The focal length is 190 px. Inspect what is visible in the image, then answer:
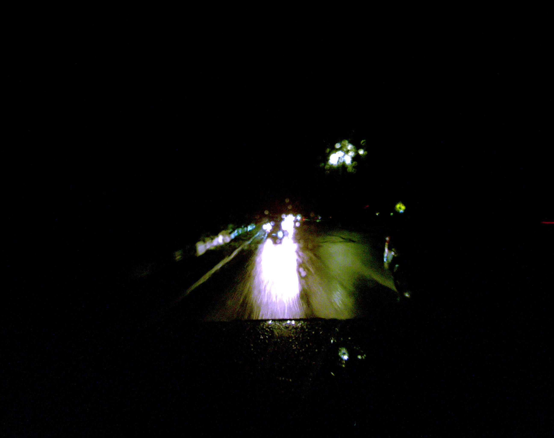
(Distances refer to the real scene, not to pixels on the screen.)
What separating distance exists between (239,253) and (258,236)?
8.09 metres

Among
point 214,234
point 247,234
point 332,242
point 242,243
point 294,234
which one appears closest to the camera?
point 214,234

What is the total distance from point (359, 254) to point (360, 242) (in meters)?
3.77

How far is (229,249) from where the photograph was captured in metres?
9.17

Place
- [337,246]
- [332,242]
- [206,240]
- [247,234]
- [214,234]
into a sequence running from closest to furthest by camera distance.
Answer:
1. [206,240]
2. [214,234]
3. [337,246]
4. [332,242]
5. [247,234]

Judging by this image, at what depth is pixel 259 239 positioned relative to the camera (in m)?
14.5

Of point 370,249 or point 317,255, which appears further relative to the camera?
point 370,249

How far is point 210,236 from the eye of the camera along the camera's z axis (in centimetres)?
838

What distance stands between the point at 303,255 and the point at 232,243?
14.4 feet

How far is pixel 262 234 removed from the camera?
1857 centimetres

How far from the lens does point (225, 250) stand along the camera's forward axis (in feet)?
28.2

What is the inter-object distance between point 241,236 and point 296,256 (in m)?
7.26

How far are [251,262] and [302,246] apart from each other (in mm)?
4113

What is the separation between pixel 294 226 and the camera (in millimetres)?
33163

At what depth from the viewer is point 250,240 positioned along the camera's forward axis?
13.2 m

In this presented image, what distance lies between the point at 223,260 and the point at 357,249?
6360mm

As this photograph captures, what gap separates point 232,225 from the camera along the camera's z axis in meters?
12.6

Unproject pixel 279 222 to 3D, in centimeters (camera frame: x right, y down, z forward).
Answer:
(13, 8, 1656)

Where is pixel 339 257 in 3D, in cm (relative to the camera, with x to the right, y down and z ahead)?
(245, 145, 772)

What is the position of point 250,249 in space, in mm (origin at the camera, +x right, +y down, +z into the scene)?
(-1459, 1517, 10419)

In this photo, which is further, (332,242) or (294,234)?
(294,234)

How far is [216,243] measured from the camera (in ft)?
29.1
